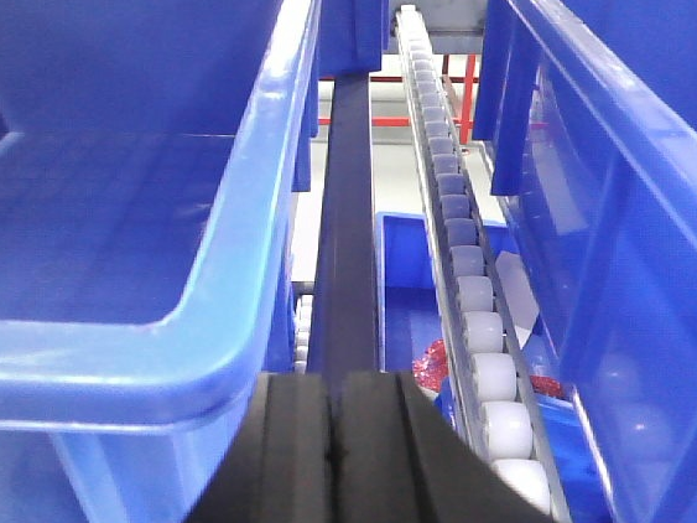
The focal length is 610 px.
Q: How far back from the lens is the spot at pixel (660, 112)? (Unit: inches)
A: 9.1 inches
Q: Do you see a dark rail anywhere? Write 1 for yes and 0 for no.
A: 1
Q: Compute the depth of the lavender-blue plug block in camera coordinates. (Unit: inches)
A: I don't see the lavender-blue plug block anywhere in the frame.
